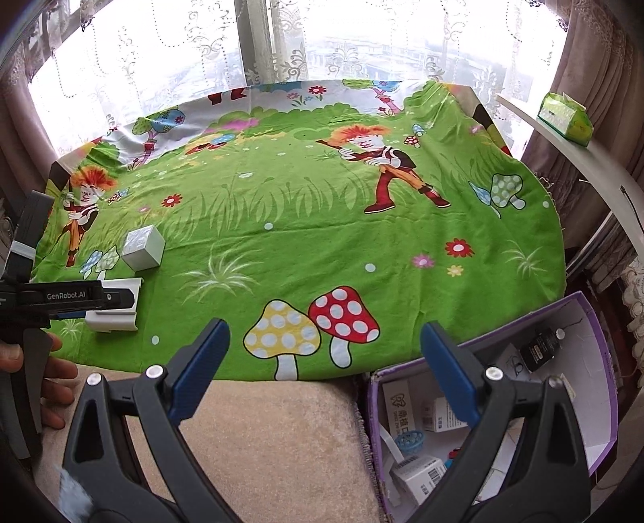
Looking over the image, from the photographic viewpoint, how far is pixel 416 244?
252mm

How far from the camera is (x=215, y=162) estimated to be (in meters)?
0.389

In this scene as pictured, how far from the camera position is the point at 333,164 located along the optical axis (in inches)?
14.01

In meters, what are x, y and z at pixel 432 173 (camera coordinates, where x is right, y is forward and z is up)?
(0.163, 0.339, 0.116)

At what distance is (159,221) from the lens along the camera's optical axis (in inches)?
11.77

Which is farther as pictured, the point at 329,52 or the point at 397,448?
the point at 329,52

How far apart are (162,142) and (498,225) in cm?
70.9

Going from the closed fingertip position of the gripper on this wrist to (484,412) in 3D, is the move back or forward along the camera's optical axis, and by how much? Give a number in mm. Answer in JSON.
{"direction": "back", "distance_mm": 81}

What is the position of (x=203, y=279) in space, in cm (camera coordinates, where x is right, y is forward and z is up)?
(-12.8, 23.5, -3.0)

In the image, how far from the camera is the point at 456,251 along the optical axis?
0.795ft

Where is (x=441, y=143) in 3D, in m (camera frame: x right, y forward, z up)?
(0.198, 0.363, 0.182)

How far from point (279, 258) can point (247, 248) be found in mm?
39

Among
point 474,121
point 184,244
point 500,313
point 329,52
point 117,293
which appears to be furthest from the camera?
point 329,52

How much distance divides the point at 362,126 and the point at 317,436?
1.612 feet

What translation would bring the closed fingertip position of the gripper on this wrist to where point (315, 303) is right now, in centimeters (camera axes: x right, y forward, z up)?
(-1.0, 8.7, -1.1)

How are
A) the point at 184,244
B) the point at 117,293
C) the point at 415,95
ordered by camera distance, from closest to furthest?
the point at 117,293 < the point at 184,244 < the point at 415,95

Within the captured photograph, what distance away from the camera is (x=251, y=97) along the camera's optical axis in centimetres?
51.6

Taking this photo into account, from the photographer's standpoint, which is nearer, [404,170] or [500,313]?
[500,313]

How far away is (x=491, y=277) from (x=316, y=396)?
209 mm

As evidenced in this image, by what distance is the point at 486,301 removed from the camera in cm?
20.2

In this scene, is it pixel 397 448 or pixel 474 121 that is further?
pixel 474 121

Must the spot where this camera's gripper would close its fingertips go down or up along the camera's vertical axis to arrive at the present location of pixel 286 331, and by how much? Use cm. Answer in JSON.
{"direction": "down", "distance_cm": 3.3}

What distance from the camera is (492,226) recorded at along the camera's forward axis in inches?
9.82

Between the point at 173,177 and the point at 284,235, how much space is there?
0.279 meters

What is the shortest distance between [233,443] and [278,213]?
0.244 meters

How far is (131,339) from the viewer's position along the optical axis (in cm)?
18.9

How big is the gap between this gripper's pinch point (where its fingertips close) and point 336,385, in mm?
97
